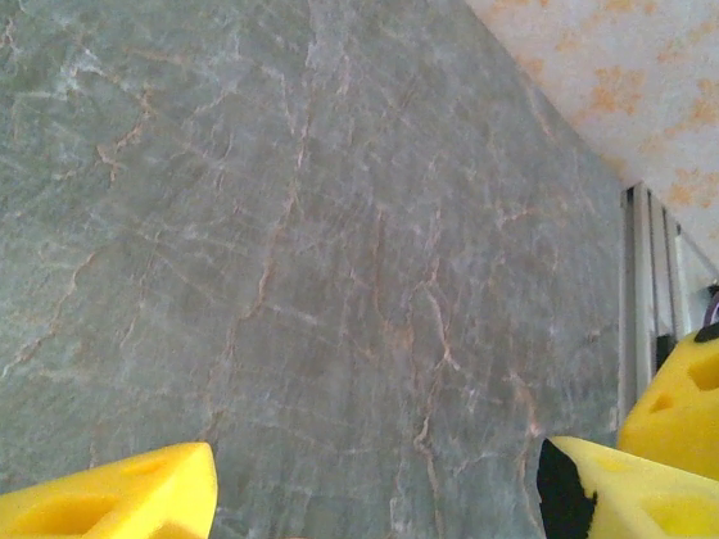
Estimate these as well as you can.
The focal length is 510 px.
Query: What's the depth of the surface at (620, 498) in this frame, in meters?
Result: 0.066
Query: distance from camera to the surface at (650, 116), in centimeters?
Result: 48.8
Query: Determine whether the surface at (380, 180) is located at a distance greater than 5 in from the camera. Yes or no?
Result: yes
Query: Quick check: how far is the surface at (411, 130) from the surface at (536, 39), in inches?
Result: 10.3
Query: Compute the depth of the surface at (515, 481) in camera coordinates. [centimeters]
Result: 23.4
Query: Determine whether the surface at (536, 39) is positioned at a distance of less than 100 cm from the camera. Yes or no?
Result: yes
